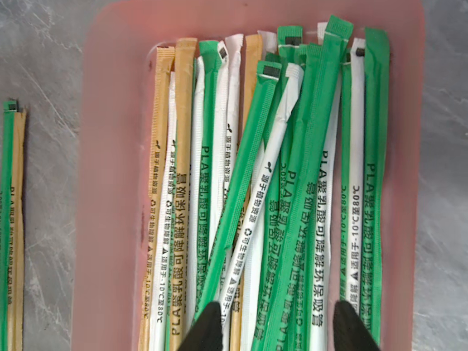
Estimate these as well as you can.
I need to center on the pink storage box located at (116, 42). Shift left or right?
left

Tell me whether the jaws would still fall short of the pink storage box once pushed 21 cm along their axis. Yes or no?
no

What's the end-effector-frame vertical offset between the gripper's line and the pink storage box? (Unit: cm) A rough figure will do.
6 cm up

